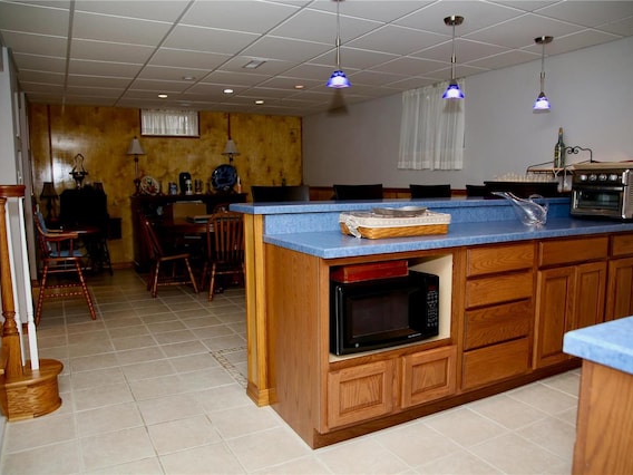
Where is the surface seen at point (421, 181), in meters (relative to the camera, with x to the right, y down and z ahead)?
(1.32, -0.71, 6.11)

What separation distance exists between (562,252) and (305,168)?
20.6 ft

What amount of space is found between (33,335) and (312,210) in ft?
5.44

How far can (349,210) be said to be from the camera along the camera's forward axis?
275 centimetres

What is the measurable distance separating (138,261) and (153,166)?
1565 millimetres

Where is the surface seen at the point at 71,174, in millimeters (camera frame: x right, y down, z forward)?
(-3455, -890, 6910)

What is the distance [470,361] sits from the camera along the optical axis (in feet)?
8.42

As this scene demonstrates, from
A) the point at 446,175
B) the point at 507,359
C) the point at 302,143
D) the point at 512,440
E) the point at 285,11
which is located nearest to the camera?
the point at 512,440

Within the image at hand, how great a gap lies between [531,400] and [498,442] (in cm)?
54

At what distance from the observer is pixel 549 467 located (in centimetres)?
206

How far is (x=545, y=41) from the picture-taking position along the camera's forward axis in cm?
401

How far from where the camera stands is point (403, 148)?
6.26 meters

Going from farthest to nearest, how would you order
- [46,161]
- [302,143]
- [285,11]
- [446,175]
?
1. [302,143]
2. [46,161]
3. [446,175]
4. [285,11]

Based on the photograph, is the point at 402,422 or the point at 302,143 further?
the point at 302,143

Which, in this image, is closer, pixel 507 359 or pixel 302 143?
pixel 507 359

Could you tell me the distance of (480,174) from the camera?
5.33 m

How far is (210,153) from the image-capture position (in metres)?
8.00

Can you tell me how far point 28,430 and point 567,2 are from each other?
4012mm

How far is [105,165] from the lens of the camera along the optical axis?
7.28m

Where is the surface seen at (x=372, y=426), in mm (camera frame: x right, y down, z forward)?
(272, 913, 2358)

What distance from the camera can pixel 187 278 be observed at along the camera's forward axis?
5734 mm

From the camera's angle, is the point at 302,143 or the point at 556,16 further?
the point at 302,143

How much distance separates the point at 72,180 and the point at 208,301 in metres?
3.56
